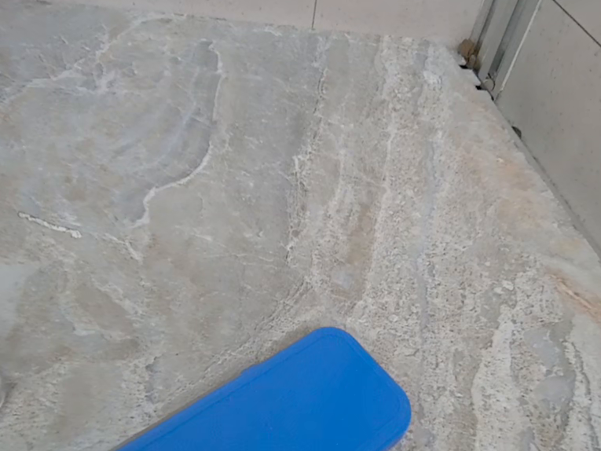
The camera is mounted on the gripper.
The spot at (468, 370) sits 21.8 cm from the camera.
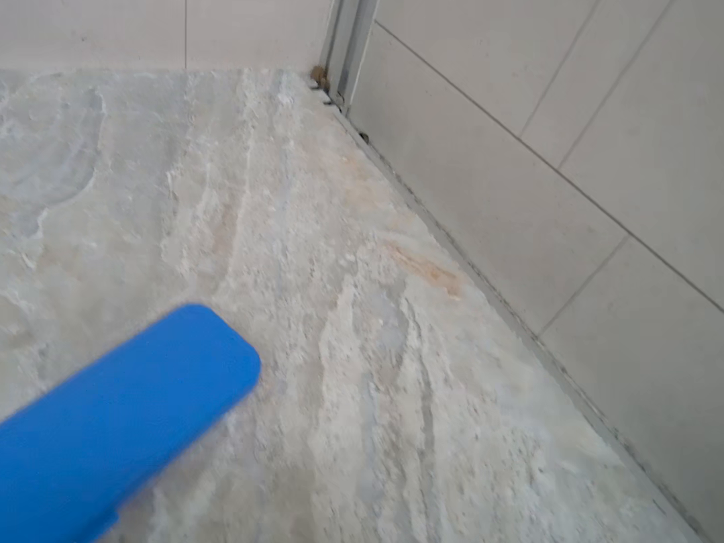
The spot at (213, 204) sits 28.2 cm from the camera.
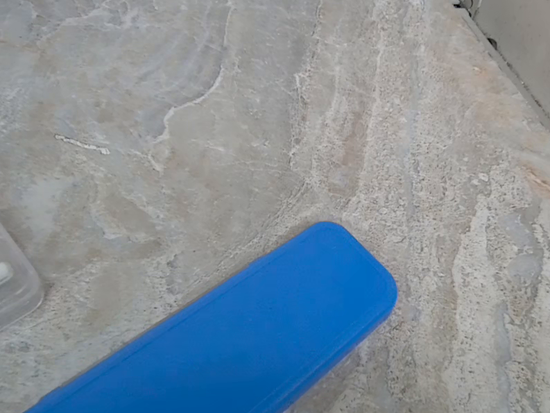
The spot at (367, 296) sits 18.7 cm from the camera.
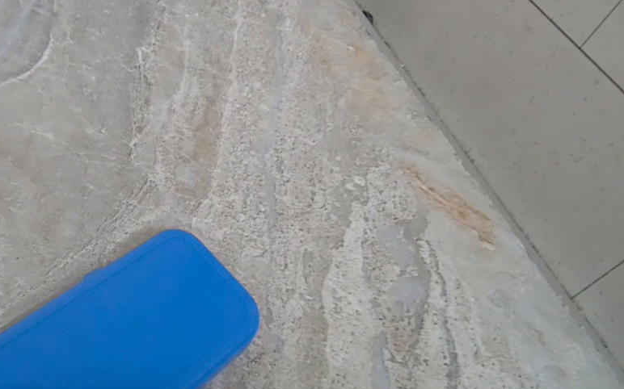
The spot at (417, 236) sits 27.0 cm from the camera.
